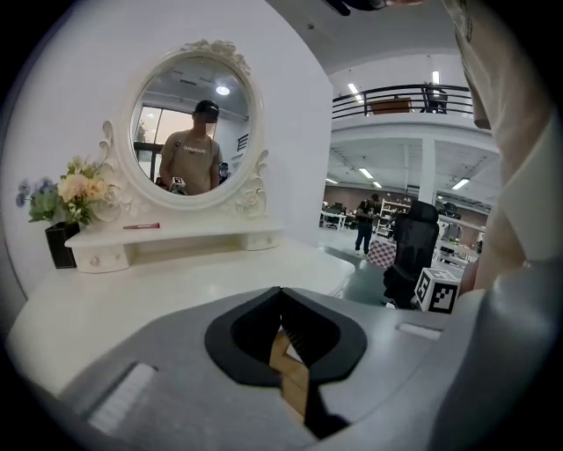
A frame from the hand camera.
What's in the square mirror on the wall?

The mirror is oval; it reflects a person in a cap.

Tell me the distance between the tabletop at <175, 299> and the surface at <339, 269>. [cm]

About 49.6 cm, straight-line.

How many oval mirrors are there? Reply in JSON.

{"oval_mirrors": 1}

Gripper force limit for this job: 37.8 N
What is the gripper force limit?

The gripper force limit is 37.8 N.

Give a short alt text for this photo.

A gripper's view of a white vanity table in a large, bright workspace.

